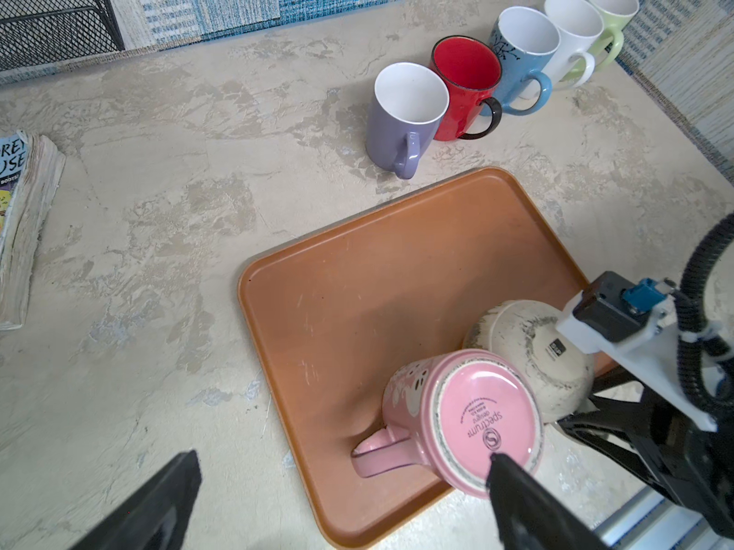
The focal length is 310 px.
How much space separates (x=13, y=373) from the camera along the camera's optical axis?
0.869 feet

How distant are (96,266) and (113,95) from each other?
0.762ft

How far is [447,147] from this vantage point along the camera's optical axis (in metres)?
0.444

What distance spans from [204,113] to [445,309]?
38.9 centimetres

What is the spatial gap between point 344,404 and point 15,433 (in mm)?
292

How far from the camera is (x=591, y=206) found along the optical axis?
1.480ft

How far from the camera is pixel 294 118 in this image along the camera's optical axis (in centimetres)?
41.5

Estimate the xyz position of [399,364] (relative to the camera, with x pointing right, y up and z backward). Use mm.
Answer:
(32, -87, -329)

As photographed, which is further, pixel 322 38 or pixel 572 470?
pixel 322 38

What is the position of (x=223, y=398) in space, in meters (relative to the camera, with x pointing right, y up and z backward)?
(-0.139, -0.112, -0.291)

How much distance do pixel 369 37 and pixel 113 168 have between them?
0.420 m

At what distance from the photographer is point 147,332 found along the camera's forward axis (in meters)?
0.297

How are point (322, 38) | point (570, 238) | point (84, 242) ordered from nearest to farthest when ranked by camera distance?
point (84, 242), point (570, 238), point (322, 38)

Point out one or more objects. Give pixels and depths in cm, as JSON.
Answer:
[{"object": "pink mug", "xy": [483, 418], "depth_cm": 21.5}, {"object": "cream speckled mug", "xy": [525, 347], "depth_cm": 27.0}]

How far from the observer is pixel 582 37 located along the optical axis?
15.87 inches

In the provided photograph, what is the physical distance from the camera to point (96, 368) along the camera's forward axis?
0.915 feet

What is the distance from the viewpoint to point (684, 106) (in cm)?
56.6

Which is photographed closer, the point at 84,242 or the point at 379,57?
the point at 84,242
